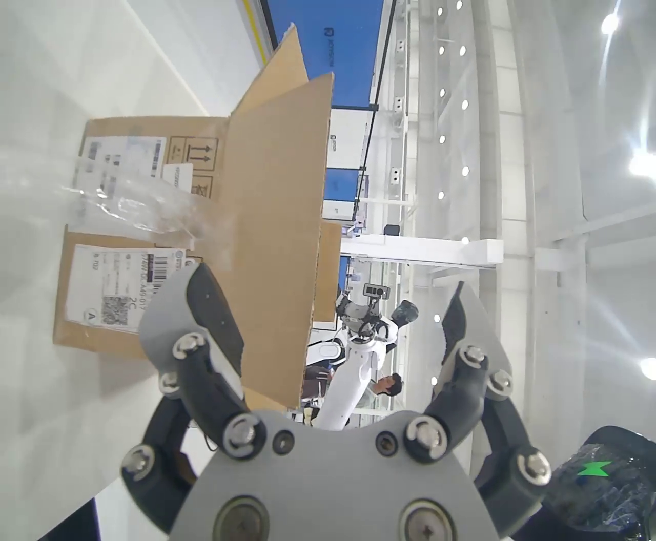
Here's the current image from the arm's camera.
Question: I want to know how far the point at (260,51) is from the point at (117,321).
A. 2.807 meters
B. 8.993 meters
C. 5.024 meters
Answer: A. 2.807 meters

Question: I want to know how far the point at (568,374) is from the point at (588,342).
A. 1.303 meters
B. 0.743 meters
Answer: B. 0.743 meters

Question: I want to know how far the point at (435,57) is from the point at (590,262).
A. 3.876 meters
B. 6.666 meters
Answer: B. 6.666 meters

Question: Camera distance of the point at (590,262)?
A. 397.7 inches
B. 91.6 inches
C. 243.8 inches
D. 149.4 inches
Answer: D. 149.4 inches

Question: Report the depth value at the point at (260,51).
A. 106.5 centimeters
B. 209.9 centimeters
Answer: B. 209.9 centimeters

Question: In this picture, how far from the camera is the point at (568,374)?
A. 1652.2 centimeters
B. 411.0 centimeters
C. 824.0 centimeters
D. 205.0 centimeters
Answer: B. 411.0 centimeters

